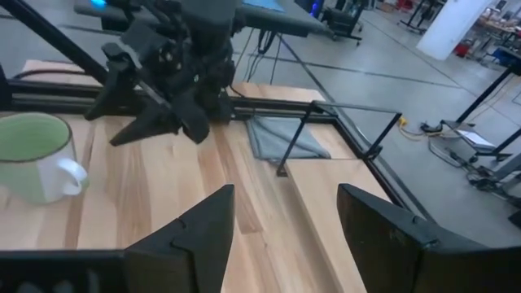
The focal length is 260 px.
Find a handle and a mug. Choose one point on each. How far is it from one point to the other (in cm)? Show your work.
Handle: pixel (75, 187), depth ~ 34.4 cm
Mug: pixel (42, 174), depth ~ 31.1 cm
Difference across the image ~ 2.6 cm
Depth difference = 34.4 - 31.1 = 3.3 cm
Distance = sqrt(difference across the image**2 + depth difference**2) = sqrt(2.6**2 + 3.3**2) = 4.2 cm
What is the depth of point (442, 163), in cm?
257.8
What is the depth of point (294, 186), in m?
0.475
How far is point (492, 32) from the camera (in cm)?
512.8
